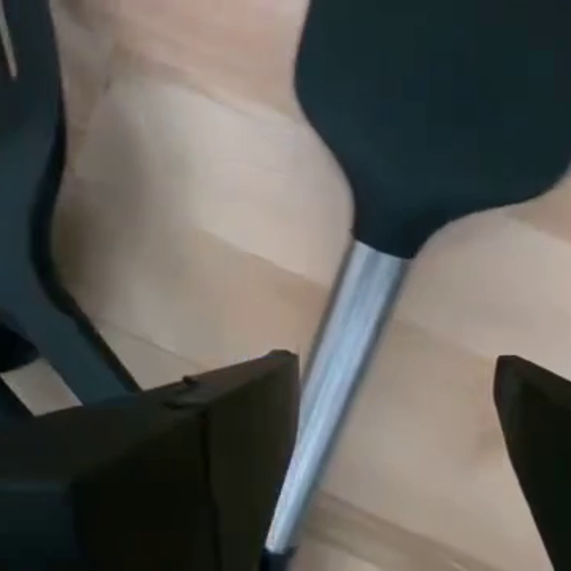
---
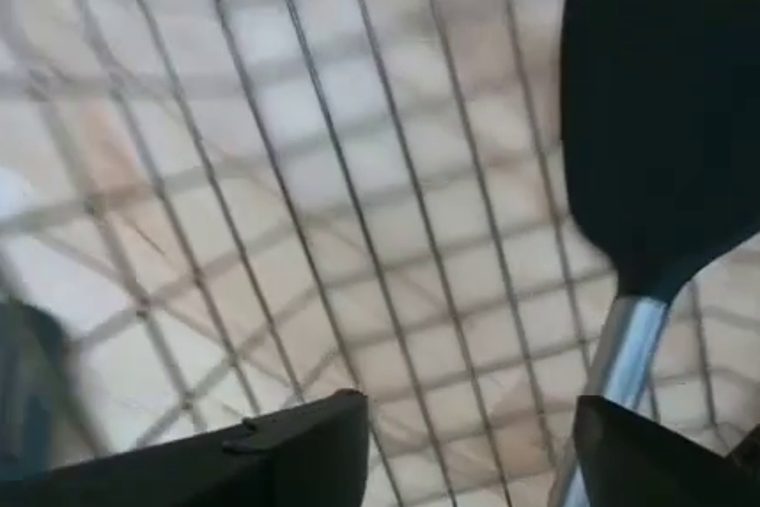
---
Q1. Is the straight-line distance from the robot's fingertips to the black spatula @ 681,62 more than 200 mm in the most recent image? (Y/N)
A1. N

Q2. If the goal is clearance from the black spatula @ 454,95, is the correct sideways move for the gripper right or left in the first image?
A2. left

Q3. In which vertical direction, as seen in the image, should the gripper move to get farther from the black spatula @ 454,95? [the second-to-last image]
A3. down

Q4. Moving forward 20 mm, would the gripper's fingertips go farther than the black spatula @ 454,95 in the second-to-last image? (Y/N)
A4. N

